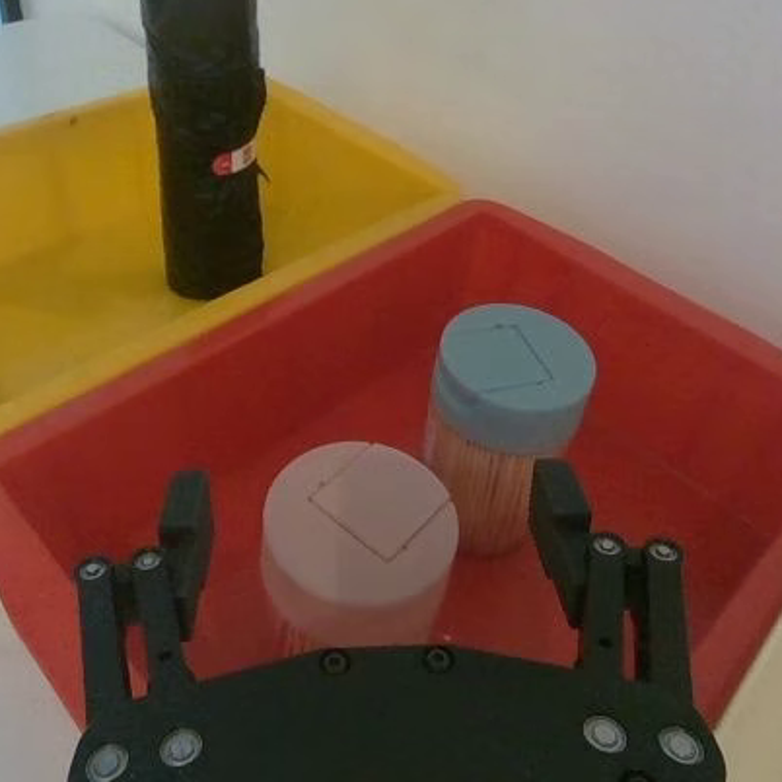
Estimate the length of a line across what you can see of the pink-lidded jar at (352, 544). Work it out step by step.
True size ≈ 4.8 cm
Opposite edges: (261, 544), (456, 544)
Apparent size = 456 − 261 = 195 px
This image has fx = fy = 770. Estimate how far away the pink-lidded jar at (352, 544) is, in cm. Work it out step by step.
Depth = focal length × true size / apparent size = 770 × 4.8 / 195 = 19.0 cm
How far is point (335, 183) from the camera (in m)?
0.391
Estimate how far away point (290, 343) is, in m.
0.284
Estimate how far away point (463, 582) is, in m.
0.271
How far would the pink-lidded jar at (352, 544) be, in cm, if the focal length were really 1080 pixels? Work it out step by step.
Depth = focal length × true size / apparent size = 1080 × 4.8 / 195 = 26.6 cm
